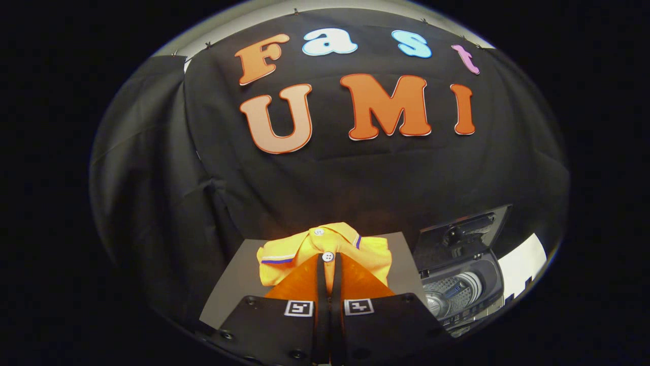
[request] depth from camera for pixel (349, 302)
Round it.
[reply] ~7 cm
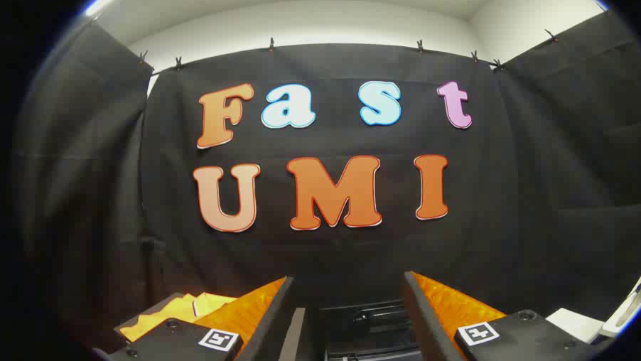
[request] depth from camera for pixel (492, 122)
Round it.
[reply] ~93 cm
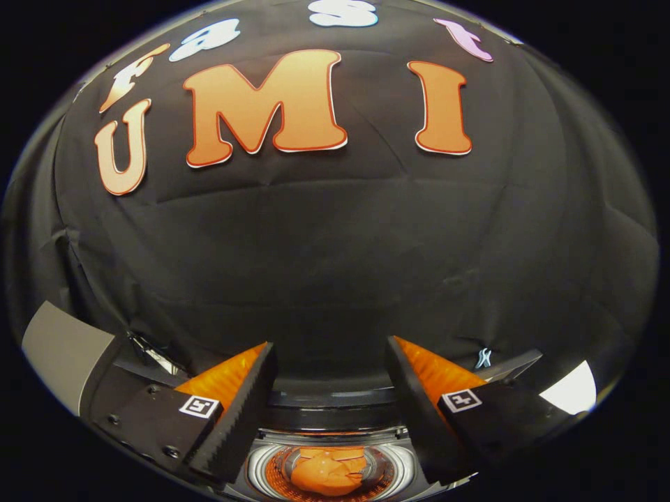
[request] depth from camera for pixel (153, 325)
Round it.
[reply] ~71 cm
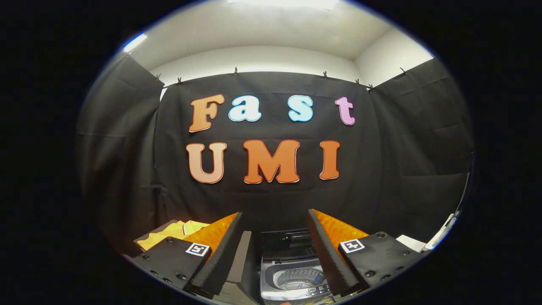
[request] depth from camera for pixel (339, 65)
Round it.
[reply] ~117 cm
